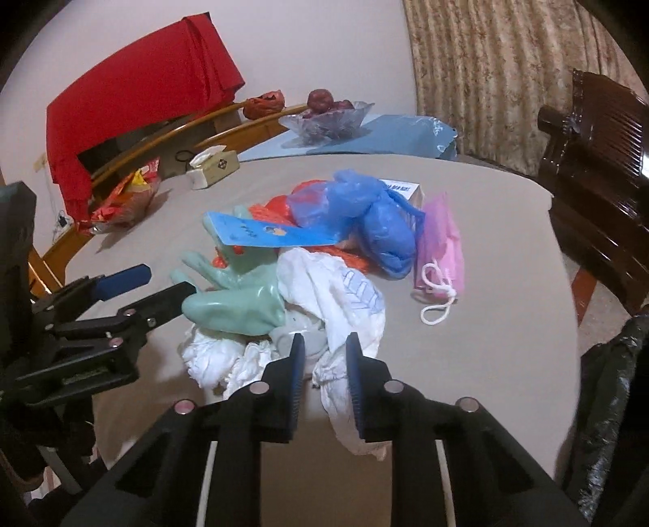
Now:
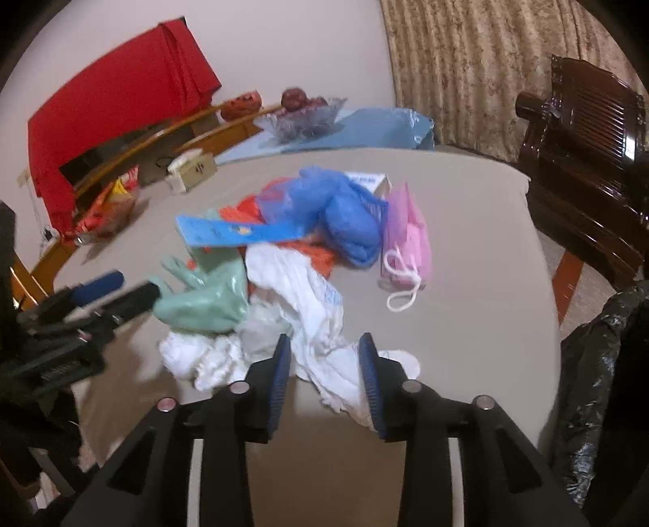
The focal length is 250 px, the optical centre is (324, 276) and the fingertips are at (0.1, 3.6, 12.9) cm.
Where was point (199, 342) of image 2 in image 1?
[228, 349]
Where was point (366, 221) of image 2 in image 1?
[403, 231]
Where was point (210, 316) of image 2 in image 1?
[246, 319]
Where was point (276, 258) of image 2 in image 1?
[315, 262]
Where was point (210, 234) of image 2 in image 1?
[245, 234]
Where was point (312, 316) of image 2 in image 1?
[350, 324]
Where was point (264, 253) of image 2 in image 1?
[302, 256]
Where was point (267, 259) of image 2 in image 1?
[306, 263]
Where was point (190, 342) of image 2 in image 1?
[218, 348]
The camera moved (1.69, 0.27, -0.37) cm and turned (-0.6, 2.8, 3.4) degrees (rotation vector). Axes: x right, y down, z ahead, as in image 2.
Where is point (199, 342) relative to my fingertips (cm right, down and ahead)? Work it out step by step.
Same point in image 1: (228, 349)
Lens distortion: too large to triangulate
Depth: about 13.7 cm
Right of the camera: about -7.8 cm
Down from the camera: about 4.1 cm
From the fingertips = (right, down, depth) - fingertips = (-7.8, 4.1, 13.7) - (0.1, 3.6, 12.9) = (-7.9, 0.5, 0.8) cm
Is that point where the fingertips would close? no
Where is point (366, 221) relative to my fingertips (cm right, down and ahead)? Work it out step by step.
Same point in image 1: (403, 231)
Lens distortion: too large to triangulate
Depth: about 18.2 cm
Right of the camera = (x - centre x) * depth / focal length = (366 - 324) * 18.2 / 250 = 3.1 cm
Down from the camera = (y - centre y) * depth / focal length = (221 - 276) * 18.2 / 250 = -4.0 cm
From the fingertips = (right, down, depth) - fingertips = (3.1, -4.0, 18.2) - (0.1, 3.6, 12.9) = (3.0, -7.6, 5.3) cm
Is that point where the fingertips would close? no
